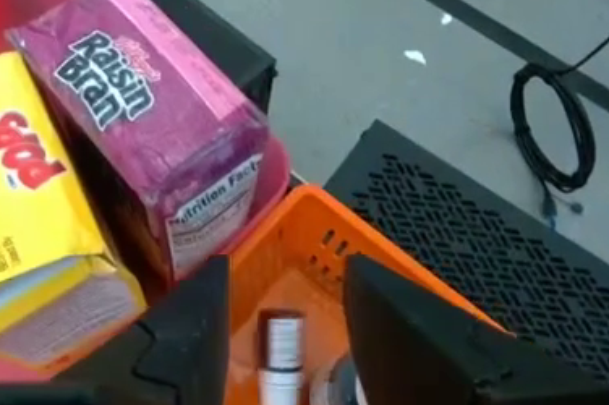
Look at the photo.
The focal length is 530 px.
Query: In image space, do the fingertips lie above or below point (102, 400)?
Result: above
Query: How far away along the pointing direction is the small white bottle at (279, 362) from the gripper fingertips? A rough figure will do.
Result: 7 centimetres
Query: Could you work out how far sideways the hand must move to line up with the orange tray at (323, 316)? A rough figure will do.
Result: right: 3 centimetres
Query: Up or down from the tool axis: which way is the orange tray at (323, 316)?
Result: down
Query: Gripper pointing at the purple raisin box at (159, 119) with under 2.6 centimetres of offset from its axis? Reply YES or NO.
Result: NO
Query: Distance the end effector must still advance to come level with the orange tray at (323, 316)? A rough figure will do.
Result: 11 centimetres
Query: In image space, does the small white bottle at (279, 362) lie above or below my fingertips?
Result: below
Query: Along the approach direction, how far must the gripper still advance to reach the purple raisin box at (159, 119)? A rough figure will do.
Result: 4 centimetres
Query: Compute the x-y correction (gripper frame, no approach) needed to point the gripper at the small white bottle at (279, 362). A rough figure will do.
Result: right: 1 centimetre, down: 8 centimetres
